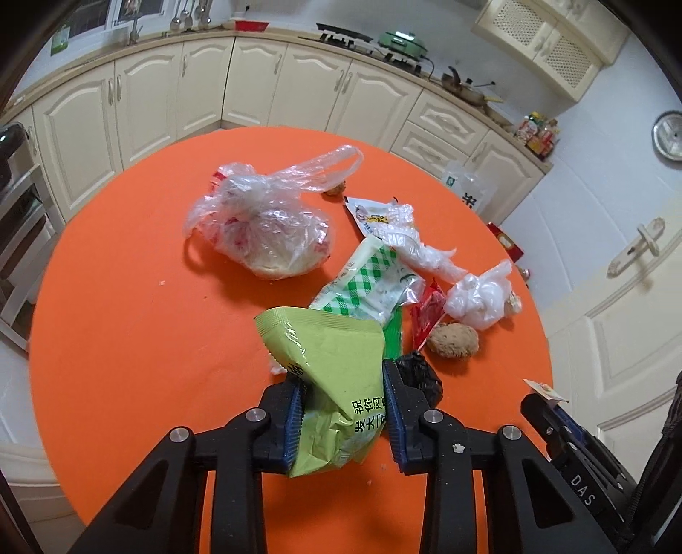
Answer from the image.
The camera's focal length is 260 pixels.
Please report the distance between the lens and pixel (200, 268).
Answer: Looks like 20.1 centimetres.
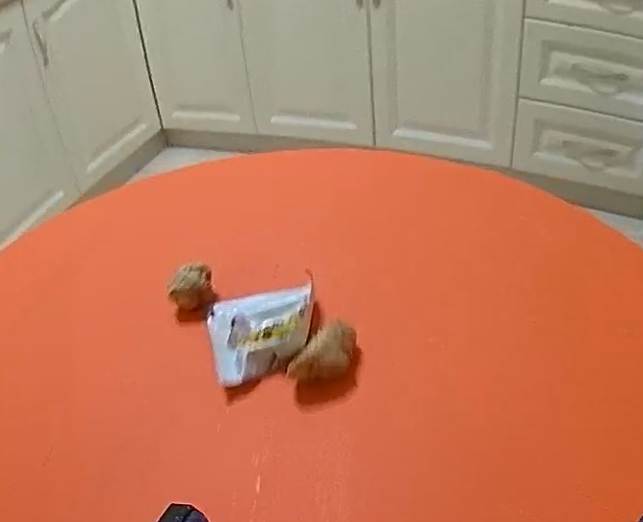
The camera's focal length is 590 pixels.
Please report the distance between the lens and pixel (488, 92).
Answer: Looks like 149.8 centimetres.
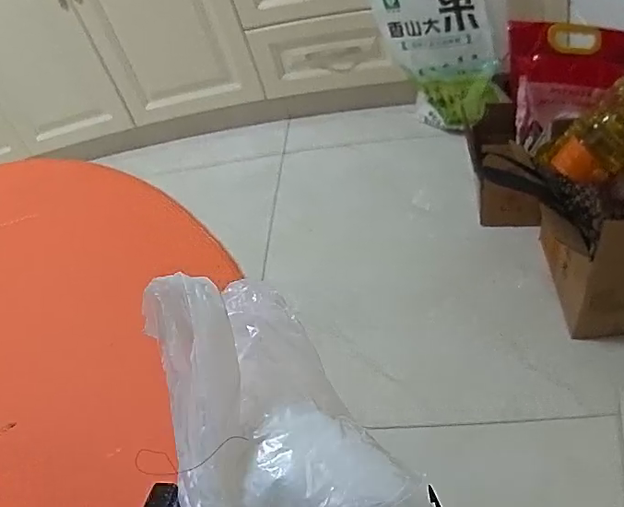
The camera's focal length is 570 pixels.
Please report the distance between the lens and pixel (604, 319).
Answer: Looks like 90.0 centimetres.
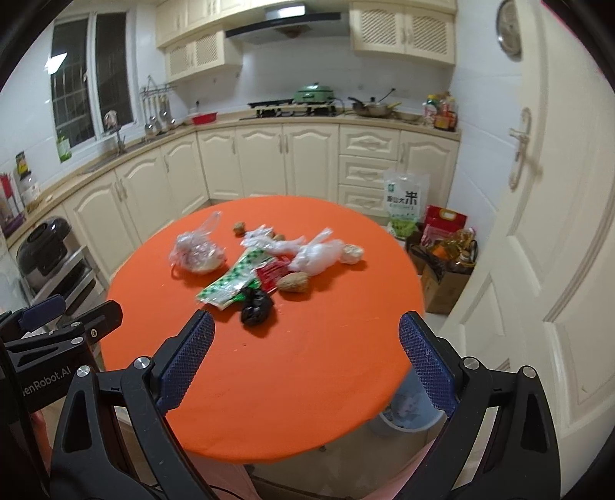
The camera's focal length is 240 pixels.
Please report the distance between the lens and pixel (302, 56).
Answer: Looks like 162.1 centimetres.
